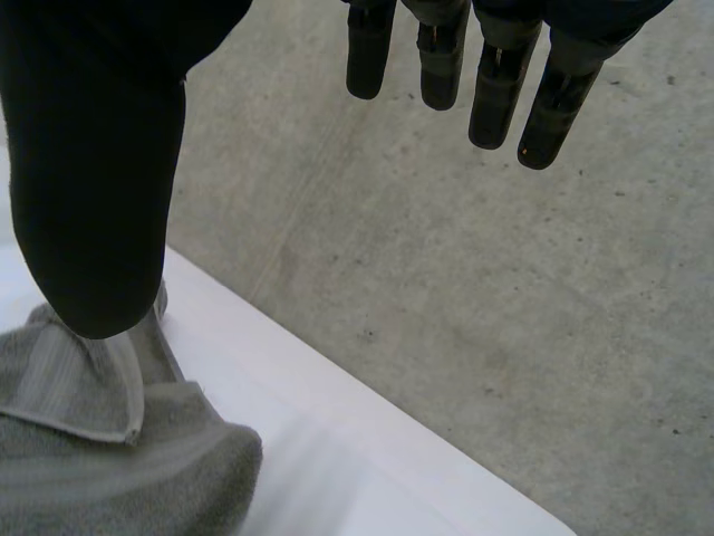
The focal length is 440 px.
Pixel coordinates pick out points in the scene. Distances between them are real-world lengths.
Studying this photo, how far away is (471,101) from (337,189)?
0.237m

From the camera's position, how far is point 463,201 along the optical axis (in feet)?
2.131

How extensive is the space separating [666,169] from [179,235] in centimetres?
76.3

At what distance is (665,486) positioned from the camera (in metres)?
0.621

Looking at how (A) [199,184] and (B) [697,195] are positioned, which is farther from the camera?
(A) [199,184]

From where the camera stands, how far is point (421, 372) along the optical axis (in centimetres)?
69.9

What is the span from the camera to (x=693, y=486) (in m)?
0.610

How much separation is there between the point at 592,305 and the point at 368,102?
1.449ft

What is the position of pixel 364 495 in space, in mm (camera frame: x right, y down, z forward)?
(13, 262, 496)

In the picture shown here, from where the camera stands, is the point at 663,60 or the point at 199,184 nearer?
the point at 663,60

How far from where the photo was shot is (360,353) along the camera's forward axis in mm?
724

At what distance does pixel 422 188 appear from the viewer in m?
0.664

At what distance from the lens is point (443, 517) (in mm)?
524

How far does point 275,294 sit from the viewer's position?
0.754 meters

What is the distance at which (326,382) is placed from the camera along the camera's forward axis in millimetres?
666

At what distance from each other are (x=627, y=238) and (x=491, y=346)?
9.45 inches

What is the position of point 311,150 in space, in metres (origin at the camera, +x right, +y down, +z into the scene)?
(-0.066, -0.183, 0.705)

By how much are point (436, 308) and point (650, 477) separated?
0.385m

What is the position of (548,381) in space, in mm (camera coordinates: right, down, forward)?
(289, 173, 648)

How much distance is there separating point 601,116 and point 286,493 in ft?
1.985
